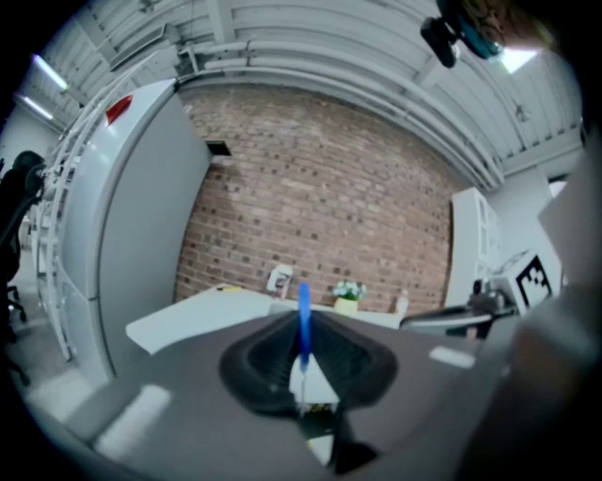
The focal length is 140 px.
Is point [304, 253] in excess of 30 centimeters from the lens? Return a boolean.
true
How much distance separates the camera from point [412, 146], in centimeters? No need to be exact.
103 centimeters.
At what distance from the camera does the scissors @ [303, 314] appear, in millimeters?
That's 105 millimeters.
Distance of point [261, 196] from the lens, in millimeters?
Looks like 822 millimeters.
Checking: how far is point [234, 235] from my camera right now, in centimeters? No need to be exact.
Looks like 79 centimeters.
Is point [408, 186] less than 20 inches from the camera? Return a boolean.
false
